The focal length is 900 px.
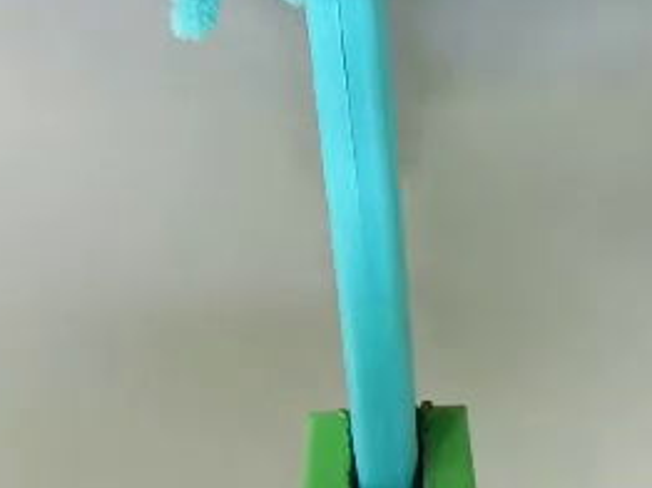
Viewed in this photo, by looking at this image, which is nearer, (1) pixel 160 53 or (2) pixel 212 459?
(1) pixel 160 53

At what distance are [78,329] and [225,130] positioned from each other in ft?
0.232

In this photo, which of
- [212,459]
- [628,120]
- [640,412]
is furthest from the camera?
[212,459]

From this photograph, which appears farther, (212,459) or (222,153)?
(212,459)

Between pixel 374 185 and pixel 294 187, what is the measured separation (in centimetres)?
9.0

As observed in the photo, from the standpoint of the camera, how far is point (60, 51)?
0.700 ft

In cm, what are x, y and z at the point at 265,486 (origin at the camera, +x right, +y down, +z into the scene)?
(-1.7, 6.8, 24.6)

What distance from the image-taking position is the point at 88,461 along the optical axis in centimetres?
25.3

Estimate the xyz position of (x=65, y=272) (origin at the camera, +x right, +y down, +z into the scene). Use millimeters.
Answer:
(-69, 8, 233)

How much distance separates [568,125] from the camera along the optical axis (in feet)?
0.663

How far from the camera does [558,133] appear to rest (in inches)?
7.99

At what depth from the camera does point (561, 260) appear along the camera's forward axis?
0.213m

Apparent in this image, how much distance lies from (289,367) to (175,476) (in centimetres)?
5.1

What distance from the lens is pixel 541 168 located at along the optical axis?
0.206 m

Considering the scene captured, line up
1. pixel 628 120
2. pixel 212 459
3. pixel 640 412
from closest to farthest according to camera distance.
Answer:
pixel 628 120 → pixel 640 412 → pixel 212 459

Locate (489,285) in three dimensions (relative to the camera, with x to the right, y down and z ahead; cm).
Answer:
(4.0, 1.0, 21.8)

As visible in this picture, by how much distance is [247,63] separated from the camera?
0.682ft

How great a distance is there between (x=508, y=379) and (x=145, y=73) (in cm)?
11.8

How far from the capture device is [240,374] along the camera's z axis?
9.28 inches

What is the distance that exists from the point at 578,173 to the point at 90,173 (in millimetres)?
120

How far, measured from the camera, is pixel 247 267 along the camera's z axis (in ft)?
0.738

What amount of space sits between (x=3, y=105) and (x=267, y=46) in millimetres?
72

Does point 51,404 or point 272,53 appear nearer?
point 272,53
